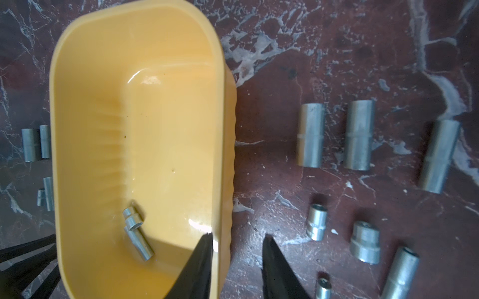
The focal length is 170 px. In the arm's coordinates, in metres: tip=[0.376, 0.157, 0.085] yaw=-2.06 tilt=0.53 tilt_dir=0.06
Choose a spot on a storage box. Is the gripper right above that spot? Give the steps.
Storage box: at (86, 129)
Where the gripper would land: (258, 202)
Error right in the image ≈ -0.168 m
Error up in the image ≈ 0.065 m
Image right, in the arm's axes = (cos(yaw), sin(yaw)) = (cos(-2.06), sin(-2.06)) = (-0.470, -0.883)
Image up, in the arm's axes = (-sin(yaw), cos(yaw)) = (0.883, -0.470)
Move = error right × image right + error up × image up = -0.168 × (-0.470, -0.883) + 0.065 × (0.883, -0.470) = (0.136, 0.118) m
Target = tip + move = (0.376, 0.157) + (0.136, 0.118) = (0.512, 0.275) m
Length of the move = √(0.136² + 0.118²) = 0.180 m
Lined up (within 0.02 m)? 0.180 ≥ 0.02, so no
